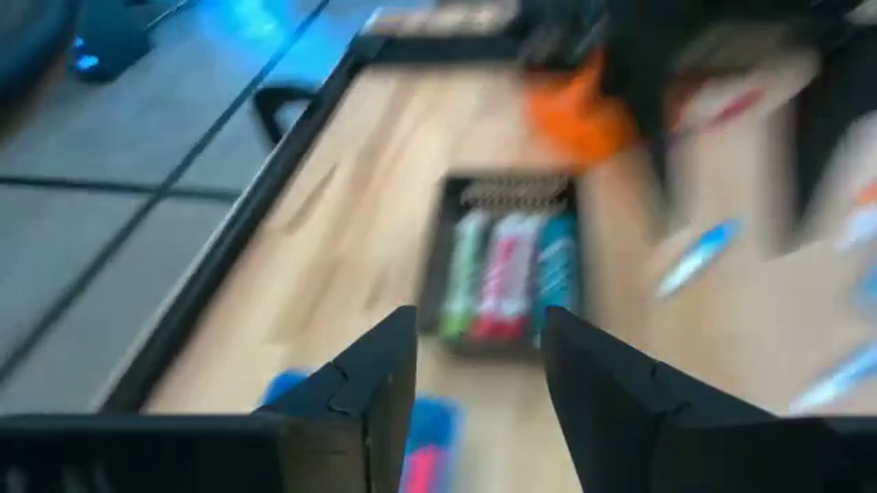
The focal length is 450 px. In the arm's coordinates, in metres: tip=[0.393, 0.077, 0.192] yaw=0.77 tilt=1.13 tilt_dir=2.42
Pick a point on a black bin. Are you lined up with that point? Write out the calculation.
Black bin: at (510, 185)
Where the gripper would land if lowered vertically: below the picture
Gap right in the picture ≈ 0.022 m
Gap up in the picture ≈ 0.227 m
Picture right, in the arm's axes = (cos(yaw), sin(yaw)) = (cos(0.77), sin(0.77)) = (0.718, 0.696)
Picture up, in the arm's axes = (-sin(yaw), cos(yaw)) = (-0.696, 0.718)
Move = gap right · picture right + gap up · picture up = 0.022 · (0.718, 0.696) + 0.227 · (-0.696, 0.718) = (-0.142, 0.178) m
Goal = tip + move = (0.393, 0.077) + (-0.142, 0.178) = (0.251, 0.255) m
Distance to move = √((-0.142)² + 0.178²) = 0.228 m
Lined up (within 0.02 m)? 0.228 ≥ 0.02, so no
